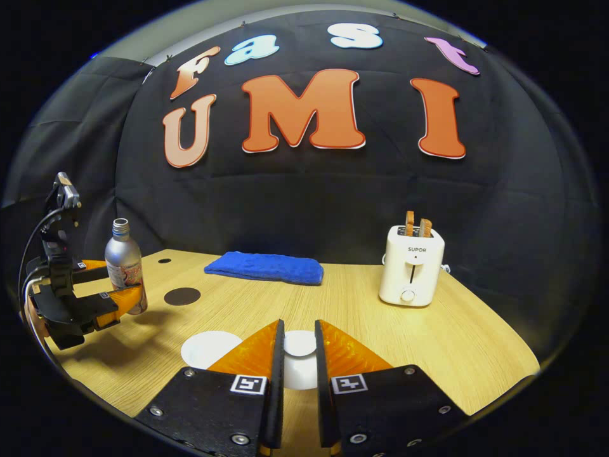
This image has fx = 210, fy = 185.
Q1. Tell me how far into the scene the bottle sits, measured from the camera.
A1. Roughly 206 millimetres.

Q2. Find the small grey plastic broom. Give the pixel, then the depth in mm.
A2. I'd need a view that shows the small grey plastic broom, and this one doesn't.

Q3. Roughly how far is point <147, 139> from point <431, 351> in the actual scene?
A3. Roughly 1314 millimetres.

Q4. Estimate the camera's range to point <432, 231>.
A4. Roughly 429 millimetres.

